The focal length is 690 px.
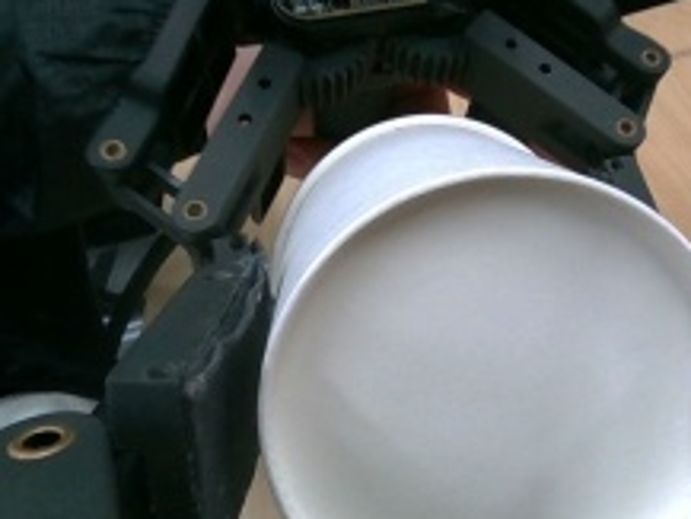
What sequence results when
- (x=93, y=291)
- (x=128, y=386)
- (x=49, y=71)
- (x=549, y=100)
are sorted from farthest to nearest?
(x=93, y=291), (x=49, y=71), (x=549, y=100), (x=128, y=386)

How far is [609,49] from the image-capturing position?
167 mm

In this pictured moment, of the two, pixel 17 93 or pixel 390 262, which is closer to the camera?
pixel 390 262

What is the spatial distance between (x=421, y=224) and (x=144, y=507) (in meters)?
0.040

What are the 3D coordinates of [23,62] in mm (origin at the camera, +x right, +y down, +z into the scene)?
(-121, -75, 275)

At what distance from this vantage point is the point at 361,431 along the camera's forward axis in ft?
0.255

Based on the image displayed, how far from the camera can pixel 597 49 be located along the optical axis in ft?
0.553

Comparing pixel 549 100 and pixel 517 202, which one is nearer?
pixel 517 202

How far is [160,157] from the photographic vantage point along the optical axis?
0.528ft

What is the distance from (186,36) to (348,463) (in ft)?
0.375

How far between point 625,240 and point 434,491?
0.116 feet

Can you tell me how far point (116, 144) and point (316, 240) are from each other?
0.303 ft

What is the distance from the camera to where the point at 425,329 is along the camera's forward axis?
0.247 ft

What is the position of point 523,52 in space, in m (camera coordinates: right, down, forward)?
(0.043, -0.050, 0.163)

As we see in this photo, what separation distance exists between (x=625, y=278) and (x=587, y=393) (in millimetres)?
14

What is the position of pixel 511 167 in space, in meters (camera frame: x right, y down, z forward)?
(0.017, -0.010, 0.071)

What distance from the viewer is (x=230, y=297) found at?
0.278 feet

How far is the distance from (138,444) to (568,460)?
0.046 metres

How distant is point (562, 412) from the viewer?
76mm

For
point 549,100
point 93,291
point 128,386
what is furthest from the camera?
point 93,291

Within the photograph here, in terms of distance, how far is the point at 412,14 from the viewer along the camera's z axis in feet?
0.527

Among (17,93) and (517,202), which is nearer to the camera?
(517,202)

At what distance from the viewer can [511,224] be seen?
0.072 m
